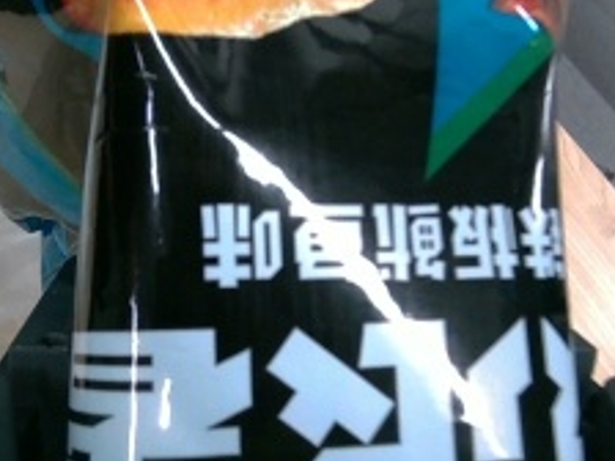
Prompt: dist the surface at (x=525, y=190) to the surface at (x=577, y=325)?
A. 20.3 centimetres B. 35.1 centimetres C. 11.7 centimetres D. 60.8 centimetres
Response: B

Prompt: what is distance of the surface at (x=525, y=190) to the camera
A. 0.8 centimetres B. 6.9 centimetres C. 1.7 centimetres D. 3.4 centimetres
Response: B

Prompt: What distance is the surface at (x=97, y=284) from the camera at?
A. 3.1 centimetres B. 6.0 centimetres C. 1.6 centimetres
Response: B

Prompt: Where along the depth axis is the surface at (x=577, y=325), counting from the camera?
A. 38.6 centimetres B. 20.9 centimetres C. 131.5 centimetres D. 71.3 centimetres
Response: A

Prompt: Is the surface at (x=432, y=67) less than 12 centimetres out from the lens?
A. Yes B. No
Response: A

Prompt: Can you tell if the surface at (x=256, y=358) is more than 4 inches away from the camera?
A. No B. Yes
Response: A

